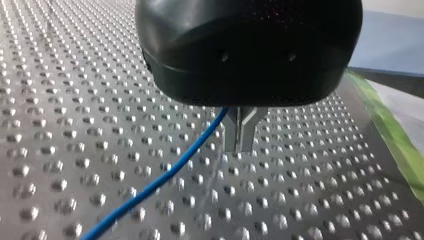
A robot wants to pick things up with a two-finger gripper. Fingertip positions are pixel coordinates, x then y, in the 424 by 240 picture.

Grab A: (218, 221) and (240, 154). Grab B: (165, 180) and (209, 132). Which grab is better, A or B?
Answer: B

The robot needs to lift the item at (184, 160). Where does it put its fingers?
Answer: [[150, 179], [219, 133]]

